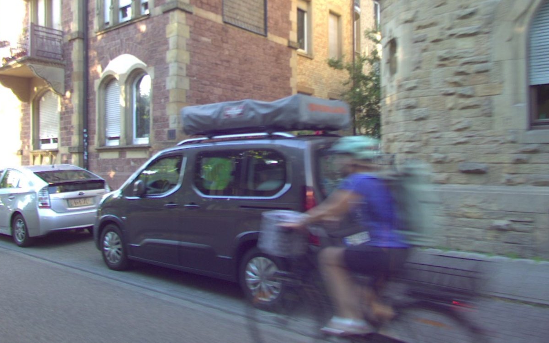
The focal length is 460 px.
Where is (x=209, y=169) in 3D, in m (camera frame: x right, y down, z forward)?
(-0.76, -0.02, 5.25)

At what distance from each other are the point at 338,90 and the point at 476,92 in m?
11.9

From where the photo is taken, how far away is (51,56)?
13.8m

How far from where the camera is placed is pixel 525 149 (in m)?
6.73

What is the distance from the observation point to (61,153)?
13993 mm

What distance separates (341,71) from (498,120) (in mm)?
12491

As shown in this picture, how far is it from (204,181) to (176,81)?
6495mm

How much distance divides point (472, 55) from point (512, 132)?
1275 mm

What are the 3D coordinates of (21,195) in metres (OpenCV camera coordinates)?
(-4.62, 0.43, 8.03)

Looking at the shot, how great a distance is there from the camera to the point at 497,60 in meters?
6.89

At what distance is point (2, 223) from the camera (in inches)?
334

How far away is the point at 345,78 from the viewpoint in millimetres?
19192

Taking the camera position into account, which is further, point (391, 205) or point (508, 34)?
point (508, 34)

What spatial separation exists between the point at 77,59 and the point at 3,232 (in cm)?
654

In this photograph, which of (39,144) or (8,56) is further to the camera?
(39,144)

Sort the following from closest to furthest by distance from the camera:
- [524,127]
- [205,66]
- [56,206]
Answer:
[524,127], [56,206], [205,66]

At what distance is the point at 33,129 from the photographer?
1531 centimetres

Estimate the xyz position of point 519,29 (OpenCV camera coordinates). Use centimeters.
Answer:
(351, -198, 674)

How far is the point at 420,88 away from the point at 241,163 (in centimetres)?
405

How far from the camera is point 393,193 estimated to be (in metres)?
2.96

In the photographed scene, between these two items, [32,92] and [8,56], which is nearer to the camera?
[8,56]

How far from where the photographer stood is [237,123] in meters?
5.22

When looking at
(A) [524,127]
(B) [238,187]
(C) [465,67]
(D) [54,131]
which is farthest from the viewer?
(D) [54,131]
